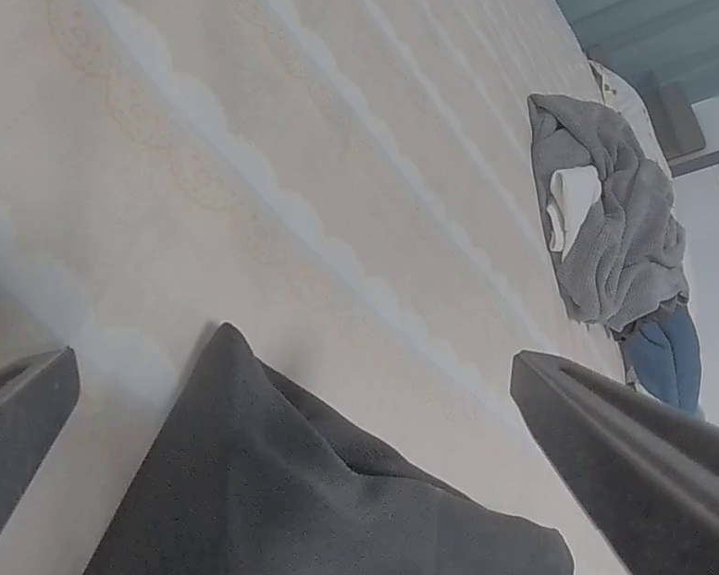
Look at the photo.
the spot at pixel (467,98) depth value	34.0 centimeters
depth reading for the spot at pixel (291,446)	13.9 centimeters
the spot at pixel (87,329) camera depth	11.2 centimeters
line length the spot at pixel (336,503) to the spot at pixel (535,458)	24.2 centimeters
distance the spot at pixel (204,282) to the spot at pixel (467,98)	27.4 centimeters
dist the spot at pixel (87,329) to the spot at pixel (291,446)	6.4 centimeters
